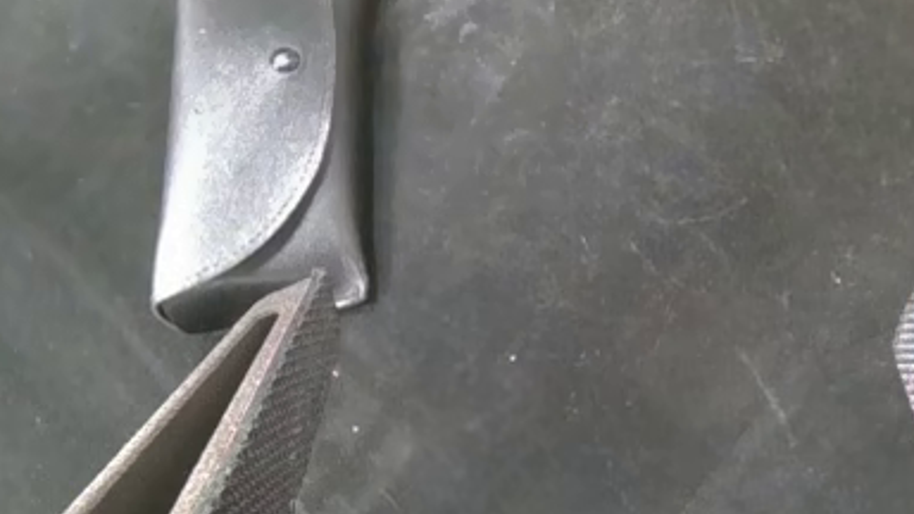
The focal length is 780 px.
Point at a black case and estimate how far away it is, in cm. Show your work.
Location: (255, 113)
Edge pixels: (169, 119), (357, 122)
Size in pixels = sqrt((357 - 169)**2 + (122 - 119)**2) = 188 px
Physical size ~ 6.5 cm
Depth = focal length * physical size / size in pixels = 780 * 6.5 / 188 = 27.0 cm
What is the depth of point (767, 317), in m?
0.24
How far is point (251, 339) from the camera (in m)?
0.12
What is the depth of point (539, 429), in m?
0.26
